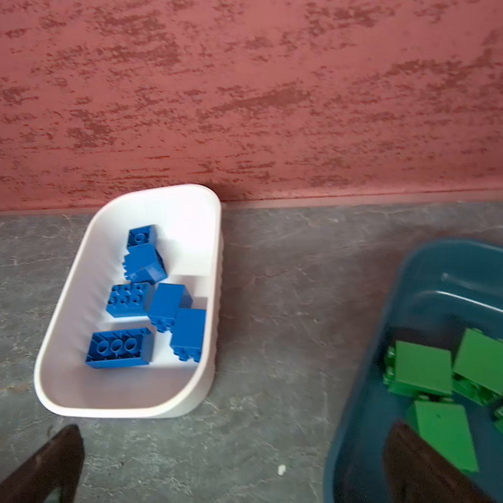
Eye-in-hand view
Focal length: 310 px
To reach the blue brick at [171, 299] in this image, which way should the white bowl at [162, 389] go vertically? up
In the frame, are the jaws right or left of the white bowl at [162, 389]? right
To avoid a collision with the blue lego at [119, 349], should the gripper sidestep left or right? right
